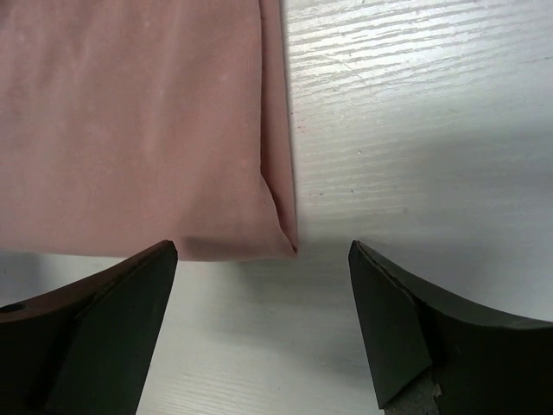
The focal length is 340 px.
[request] Report the depth value at the surface at (47, 85).
1: 9 cm
2: 19 cm
[reply] 2
[request] What distance is the surface at (421, 39) from the camera at?
1: 19 cm
2: 12 cm
[reply] 2
[request] Give me the range from the camera to the surface at (106, 246).
1: 21 cm
2: 43 cm
[reply] 1
